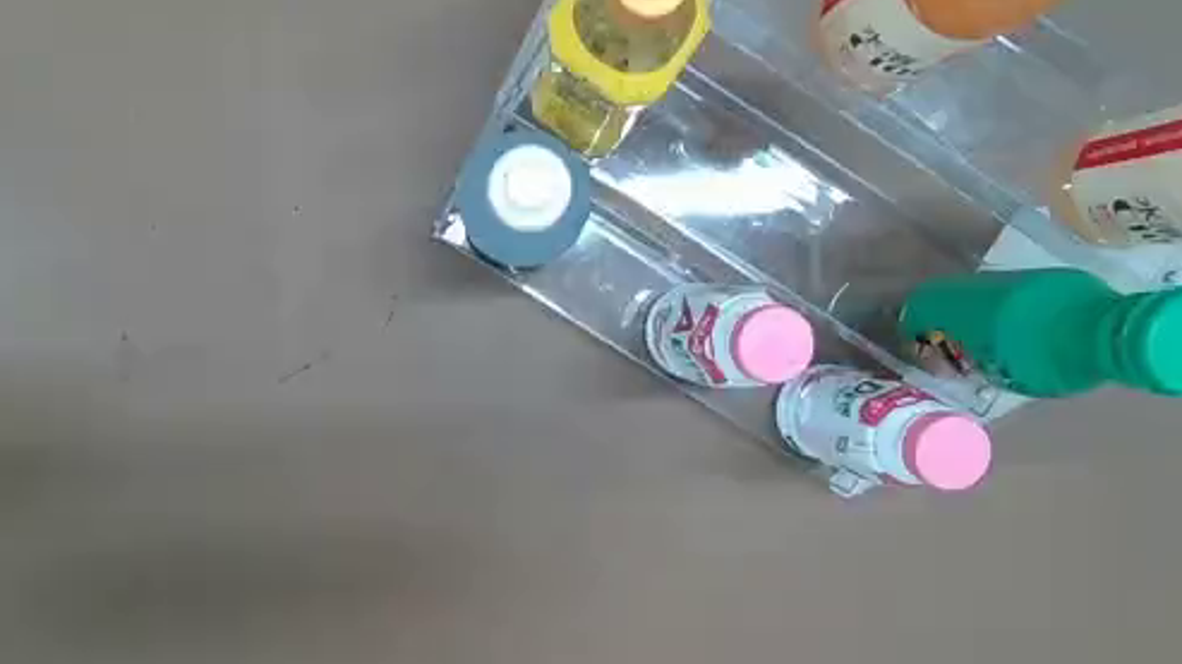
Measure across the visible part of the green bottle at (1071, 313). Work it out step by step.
Physical size ~ 6.0 cm
Edge pixels: (1071, 269), (1071, 391)
Size in the image = 391 - 269 = 122 px
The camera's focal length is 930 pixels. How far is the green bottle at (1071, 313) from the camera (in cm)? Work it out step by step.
Distance = focal length * physical size / size in the image = 930 * 6.0 / 122 = 45.7 cm
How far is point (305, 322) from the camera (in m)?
0.661
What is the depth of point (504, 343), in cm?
66.3
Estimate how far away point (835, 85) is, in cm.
45.0
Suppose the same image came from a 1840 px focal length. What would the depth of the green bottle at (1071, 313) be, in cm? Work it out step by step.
Distance = focal length * physical size / size in the image = 1840 * 6.0 / 122 = 90.5 cm
